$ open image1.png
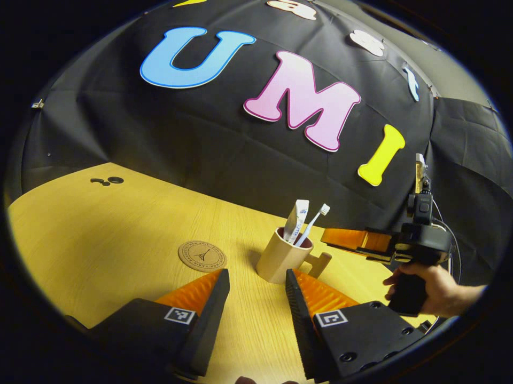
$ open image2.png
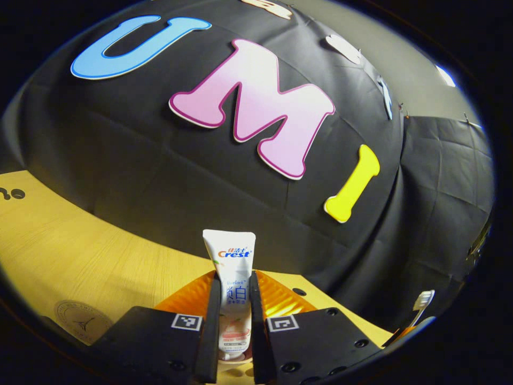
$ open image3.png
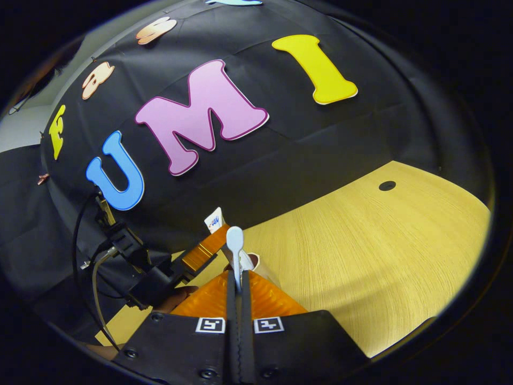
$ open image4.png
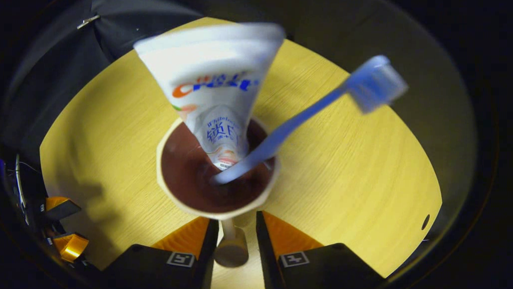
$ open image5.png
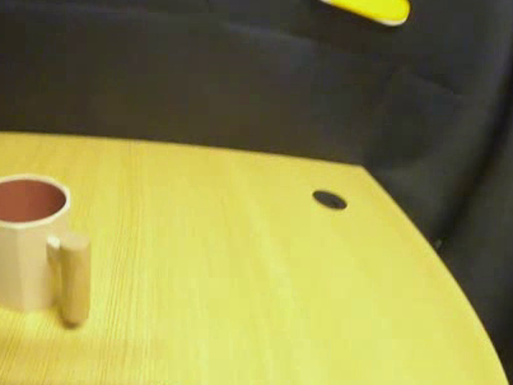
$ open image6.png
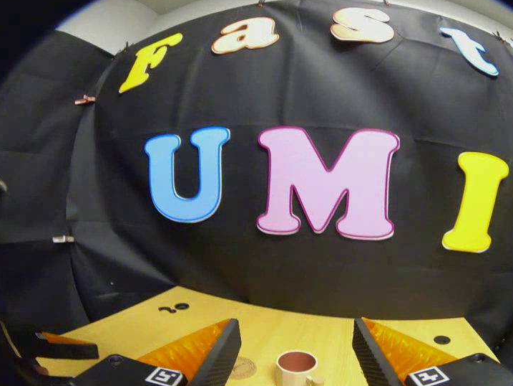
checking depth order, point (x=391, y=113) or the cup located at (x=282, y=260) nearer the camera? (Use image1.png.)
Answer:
The cup located at (x=282, y=260)
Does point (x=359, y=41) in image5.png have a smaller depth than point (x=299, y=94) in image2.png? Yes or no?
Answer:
No
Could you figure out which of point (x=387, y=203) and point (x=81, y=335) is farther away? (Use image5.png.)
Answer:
Point (x=387, y=203)
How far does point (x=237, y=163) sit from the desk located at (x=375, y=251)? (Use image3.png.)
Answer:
~434 mm
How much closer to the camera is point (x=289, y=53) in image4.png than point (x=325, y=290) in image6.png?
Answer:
281 mm
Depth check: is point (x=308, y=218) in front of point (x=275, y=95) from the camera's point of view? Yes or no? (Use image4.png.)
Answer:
Yes
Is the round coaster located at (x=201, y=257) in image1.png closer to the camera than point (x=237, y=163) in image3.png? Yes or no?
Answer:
Yes
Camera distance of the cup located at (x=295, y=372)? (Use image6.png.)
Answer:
~274 mm
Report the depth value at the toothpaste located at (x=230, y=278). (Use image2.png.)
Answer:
~111 mm
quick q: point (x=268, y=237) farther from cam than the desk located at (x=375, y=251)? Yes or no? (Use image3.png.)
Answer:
Yes
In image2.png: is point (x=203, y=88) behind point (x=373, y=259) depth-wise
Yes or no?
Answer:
No
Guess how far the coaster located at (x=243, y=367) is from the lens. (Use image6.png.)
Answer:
~373 mm
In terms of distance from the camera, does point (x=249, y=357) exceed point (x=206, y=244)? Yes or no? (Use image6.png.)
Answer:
No
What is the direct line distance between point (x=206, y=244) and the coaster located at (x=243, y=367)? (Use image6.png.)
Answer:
~427 mm
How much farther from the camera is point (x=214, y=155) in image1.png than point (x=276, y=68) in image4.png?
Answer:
230 mm
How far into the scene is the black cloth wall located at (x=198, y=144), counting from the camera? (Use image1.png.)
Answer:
~478 mm
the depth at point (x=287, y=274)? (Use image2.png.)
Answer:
~574 mm
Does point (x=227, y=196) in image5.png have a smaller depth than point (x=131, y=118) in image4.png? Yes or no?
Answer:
No
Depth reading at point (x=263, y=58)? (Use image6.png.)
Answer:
~603 mm
